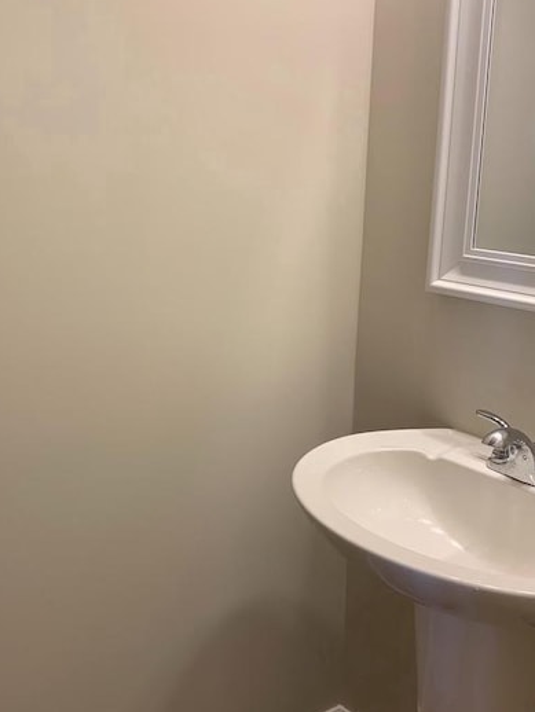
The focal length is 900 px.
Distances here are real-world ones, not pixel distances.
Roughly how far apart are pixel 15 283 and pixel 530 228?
0.85m

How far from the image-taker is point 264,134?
1607mm

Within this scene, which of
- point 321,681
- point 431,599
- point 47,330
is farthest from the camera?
point 321,681

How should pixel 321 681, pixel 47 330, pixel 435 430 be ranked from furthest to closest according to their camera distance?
pixel 321 681 > pixel 435 430 > pixel 47 330

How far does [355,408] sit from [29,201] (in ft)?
2.77

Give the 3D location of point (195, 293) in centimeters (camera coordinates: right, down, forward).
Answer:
(-13, -11, 158)

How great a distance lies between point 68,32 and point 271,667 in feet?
4.28

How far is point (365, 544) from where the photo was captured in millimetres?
1210

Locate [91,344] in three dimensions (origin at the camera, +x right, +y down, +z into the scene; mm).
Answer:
(-291, -19, 1468)

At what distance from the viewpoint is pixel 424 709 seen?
1.48m

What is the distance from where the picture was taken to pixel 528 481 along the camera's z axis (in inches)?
57.7

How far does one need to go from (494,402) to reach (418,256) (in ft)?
1.01

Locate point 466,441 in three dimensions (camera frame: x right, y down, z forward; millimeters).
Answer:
(358, 156, 1633)

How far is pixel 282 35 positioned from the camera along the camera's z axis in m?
1.59

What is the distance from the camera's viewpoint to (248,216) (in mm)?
1622

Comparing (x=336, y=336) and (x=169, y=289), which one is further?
(x=336, y=336)

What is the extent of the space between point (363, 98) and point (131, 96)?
0.51 metres

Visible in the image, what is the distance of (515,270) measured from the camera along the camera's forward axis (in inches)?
61.1

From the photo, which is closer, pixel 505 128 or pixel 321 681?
pixel 505 128

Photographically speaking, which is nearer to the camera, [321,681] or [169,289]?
[169,289]

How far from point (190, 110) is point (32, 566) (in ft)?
2.66

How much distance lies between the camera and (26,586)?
148 cm

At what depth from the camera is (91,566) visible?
61.1 inches
